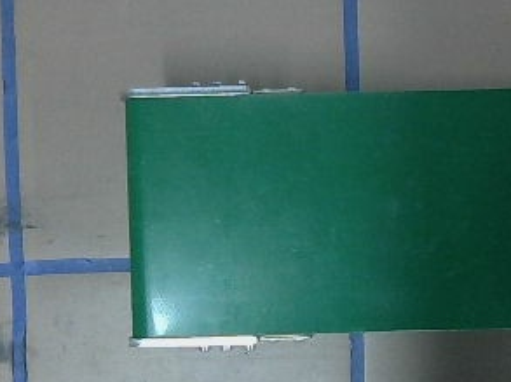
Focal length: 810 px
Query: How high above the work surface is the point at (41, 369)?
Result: 0.000 meters
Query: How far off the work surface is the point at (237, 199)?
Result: 0.072 meters
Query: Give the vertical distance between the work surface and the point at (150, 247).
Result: 0.072 meters
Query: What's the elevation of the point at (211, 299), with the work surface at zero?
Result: 0.073 meters
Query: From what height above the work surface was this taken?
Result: 0.578 meters
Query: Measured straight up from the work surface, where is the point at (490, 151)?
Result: 0.071 meters
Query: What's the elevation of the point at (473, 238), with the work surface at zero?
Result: 0.071 meters
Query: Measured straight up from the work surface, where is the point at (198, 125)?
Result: 0.072 meters
